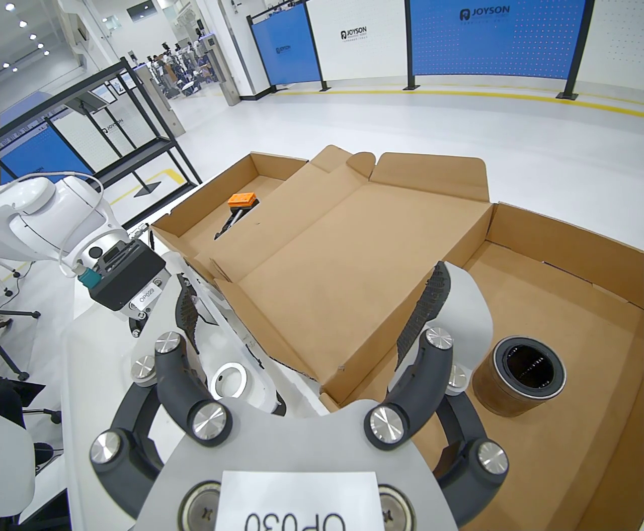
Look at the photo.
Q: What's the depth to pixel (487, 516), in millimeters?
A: About 174 millimeters.
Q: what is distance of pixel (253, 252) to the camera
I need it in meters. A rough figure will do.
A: About 0.40 meters.
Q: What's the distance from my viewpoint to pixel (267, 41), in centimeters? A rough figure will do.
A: About 335 centimeters.
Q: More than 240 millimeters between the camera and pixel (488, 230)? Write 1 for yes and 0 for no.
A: 1
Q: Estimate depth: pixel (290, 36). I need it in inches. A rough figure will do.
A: About 120 inches.
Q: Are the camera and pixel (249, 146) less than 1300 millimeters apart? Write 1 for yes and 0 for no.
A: 0
